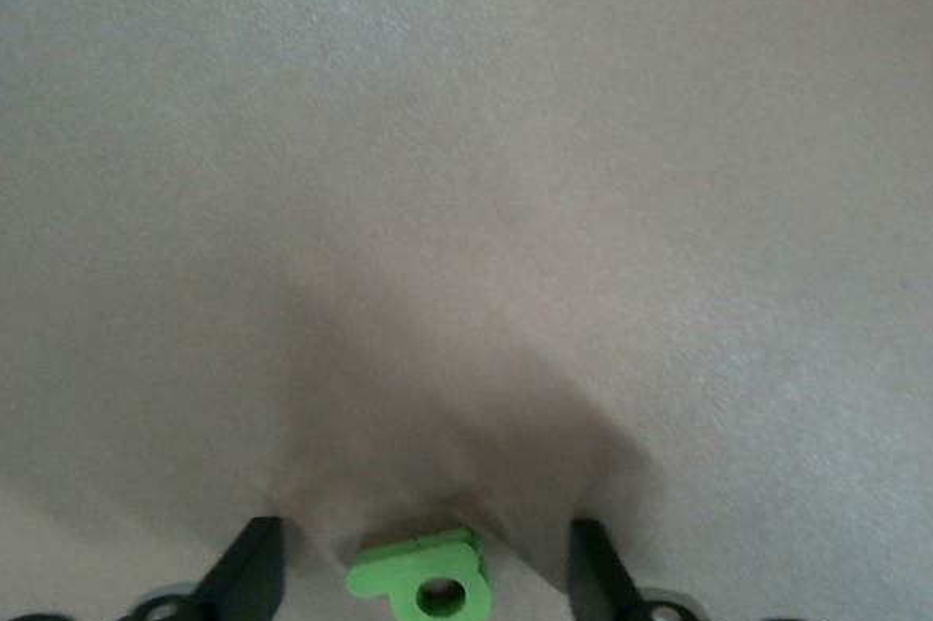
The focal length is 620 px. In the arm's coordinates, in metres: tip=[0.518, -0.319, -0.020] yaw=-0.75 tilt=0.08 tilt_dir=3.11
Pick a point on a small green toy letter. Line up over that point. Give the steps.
Small green toy letter: at (432, 578)
Where the gripper would land: (424, 564)
Gap right in the picture ≈ 0.004 m
Gap up in the picture ≈ 0.007 m (as if seen from straight overhead; perspective puts the point's pixel below the landing spot)
Picture right, in the arm's axes = (cos(yaw), sin(yaw)) = (cos(-0.75), sin(-0.75)) = (0.732, -0.682)
Picture up, in the arm's axes = (-sin(yaw), cos(yaw)) = (0.682, 0.732)
Move = gap right × picture right + gap up × picture up = 0.004 × (0.732, -0.682) + 0.007 × (0.682, 0.732) = (0.008, 0.002) m
Target = tip + move = (0.518, -0.319) + (0.008, 0.002) = (0.526, -0.317) m
Distance to move = √(0.008² + 0.002²) = 0.008 m
Lined up before the move (within 0.02 m)? 0.008 < 0.02, so yes
